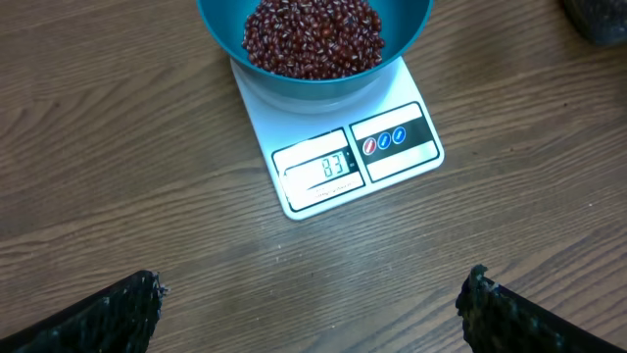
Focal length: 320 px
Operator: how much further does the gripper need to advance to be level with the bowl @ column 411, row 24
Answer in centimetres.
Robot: about 18.6 cm
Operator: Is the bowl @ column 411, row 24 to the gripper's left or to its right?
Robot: right
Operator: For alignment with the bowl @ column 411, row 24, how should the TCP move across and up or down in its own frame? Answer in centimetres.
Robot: 7.1 cm to the right / 7.1 cm up
